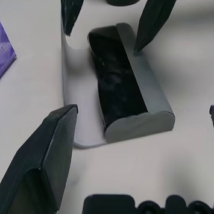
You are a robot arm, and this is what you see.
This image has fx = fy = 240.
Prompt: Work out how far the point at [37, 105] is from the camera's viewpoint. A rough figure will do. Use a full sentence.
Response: The z-distance from the camera to the point at [37, 105] is 24 cm.

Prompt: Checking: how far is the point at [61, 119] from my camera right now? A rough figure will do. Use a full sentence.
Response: From the viewpoint of this photo, the point at [61, 119] is 11 cm away.

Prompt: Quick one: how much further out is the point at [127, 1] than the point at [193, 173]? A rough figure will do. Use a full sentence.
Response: Taking the point at [193, 173] as the reference, the point at [127, 1] is farther away by 21 cm.

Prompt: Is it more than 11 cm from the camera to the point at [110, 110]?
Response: yes

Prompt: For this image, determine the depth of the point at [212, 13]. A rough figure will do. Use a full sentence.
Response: The distance between the camera and the point at [212, 13] comes out to 33 cm.

